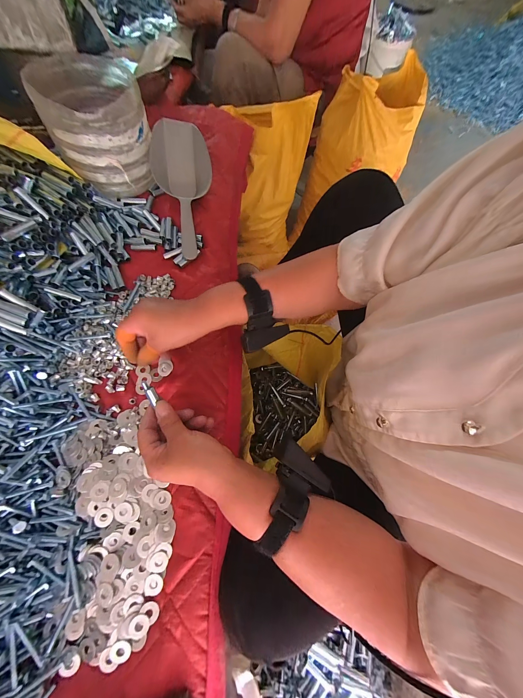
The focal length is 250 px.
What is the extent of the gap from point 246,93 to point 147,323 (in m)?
0.856

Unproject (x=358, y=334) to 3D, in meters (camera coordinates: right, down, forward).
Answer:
(0.123, -0.018, 0.310)

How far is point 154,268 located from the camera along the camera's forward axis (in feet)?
1.426

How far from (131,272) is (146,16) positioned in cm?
80.9

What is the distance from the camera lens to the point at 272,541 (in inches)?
9.46

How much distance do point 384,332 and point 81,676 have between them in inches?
19.29

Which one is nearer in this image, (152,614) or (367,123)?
(152,614)

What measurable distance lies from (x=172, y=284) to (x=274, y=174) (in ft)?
1.893

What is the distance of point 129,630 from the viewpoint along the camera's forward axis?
271 mm

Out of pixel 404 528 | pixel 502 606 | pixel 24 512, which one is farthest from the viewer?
pixel 24 512

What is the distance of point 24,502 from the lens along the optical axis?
0.309m

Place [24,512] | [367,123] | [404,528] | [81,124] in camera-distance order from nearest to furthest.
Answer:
[404,528]
[24,512]
[81,124]
[367,123]

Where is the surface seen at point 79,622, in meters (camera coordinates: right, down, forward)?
(-0.205, 0.308, 0.277)

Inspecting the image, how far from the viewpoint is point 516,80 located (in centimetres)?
134.5

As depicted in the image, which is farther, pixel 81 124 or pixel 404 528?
pixel 81 124

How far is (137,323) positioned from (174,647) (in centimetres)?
36.1

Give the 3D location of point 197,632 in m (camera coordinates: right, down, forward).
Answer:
(-0.071, 0.312, 0.270)

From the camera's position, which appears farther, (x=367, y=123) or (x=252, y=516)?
(x=367, y=123)

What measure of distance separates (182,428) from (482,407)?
0.271 metres

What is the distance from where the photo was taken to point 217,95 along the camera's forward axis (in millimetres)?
785

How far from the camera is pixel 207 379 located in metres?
0.377

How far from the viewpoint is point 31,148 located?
0.356 m

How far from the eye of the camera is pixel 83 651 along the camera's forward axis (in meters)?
0.270
